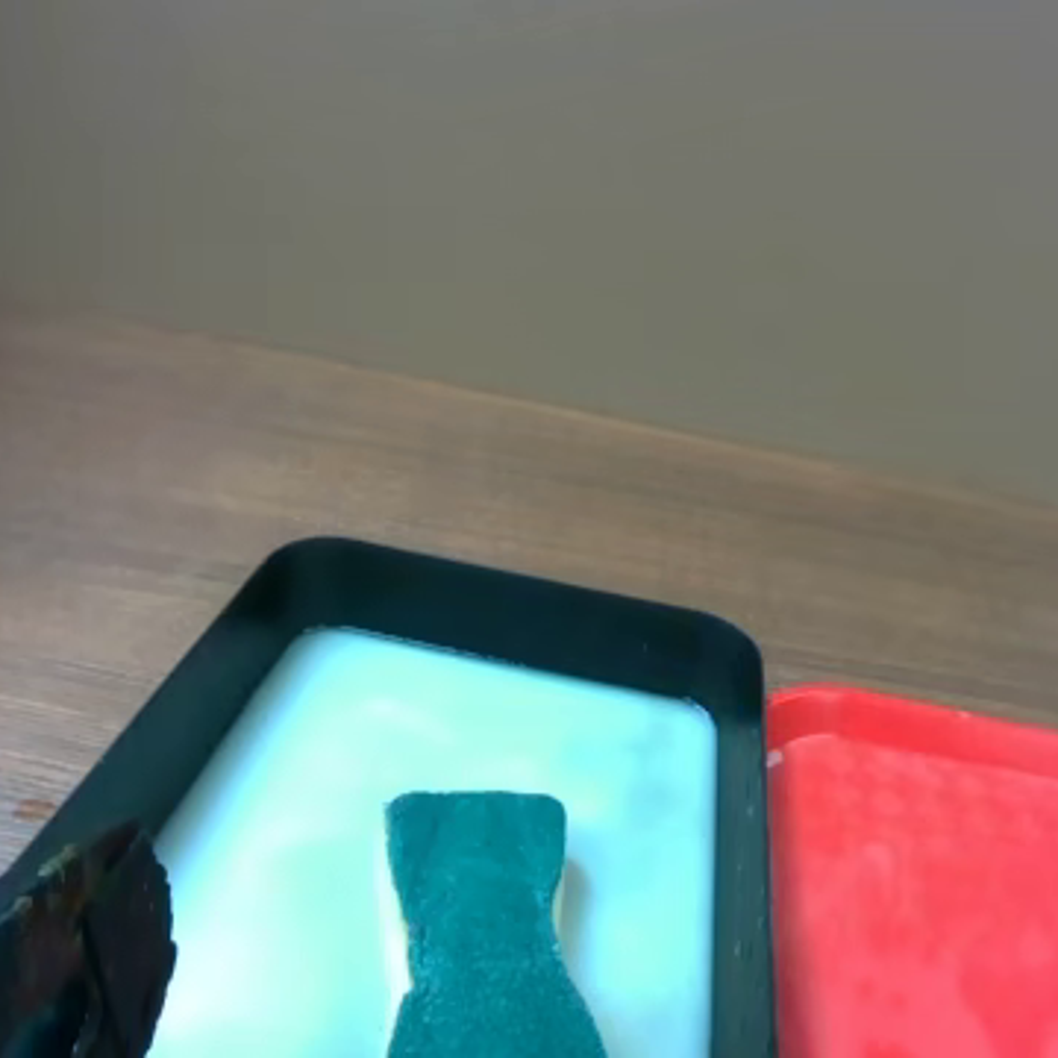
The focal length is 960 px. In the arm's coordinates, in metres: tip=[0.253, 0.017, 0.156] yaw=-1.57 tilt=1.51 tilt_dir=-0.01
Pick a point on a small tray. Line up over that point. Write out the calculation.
Small tray: pixel (953, 812)
Where the gripper would land: below the picture
Error right in the picture ≈ 0.151 m
Error up in the picture ≈ 0.193 m
Picture right, in the arm's axes = (cos(yaw), sin(yaw)) = (cos(-1.57), sin(-1.57)) = (0.001, -1.000)
Picture up, in the arm's axes = (-sin(yaw), cos(yaw)) = (1.000, 0.001)
Move = error right * picture right + error up * picture up = 0.151 * (0.001, -1.000) + 0.193 * (1.000, 0.001) = (0.193, -0.151) m
Target = tip + move = (0.253, 0.017) + (0.193, -0.151) = (0.446, -0.134) m
Distance to move = sqrt(0.193^2 + (-0.151)^2) = 0.245 m
Lined up already (within 0.02 m)? 0.245 >= 0.02, so no
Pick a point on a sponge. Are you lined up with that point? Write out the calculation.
Sponge: pixel (477, 841)
Where the gripper would land: below the picture
Error right in the picture ≈ -0.021 m
Error up in the picture ≈ 0.124 m
Picture right, in the arm's axes = (cos(yaw), sin(yaw)) = (cos(-1.57), sin(-1.57)) = (0.001, -1.000)
Picture up, in the arm's axes = (-sin(yaw), cos(yaw)) = (1.000, 0.001)
Move = error right * picture right + error up * picture up = -0.021 * (0.001, -1.000) + 0.124 * (1.000, 0.001) = (0.124, 0.021) m
Target = tip + move = (0.253, 0.017) + (0.124, 0.021) = (0.377, 0.038) m
Distance to move = sqrt(0.124^2 + 0.021^2) = 0.126 m
Lined up (within 0.02 m)? 0.126 >= 0.02, so no
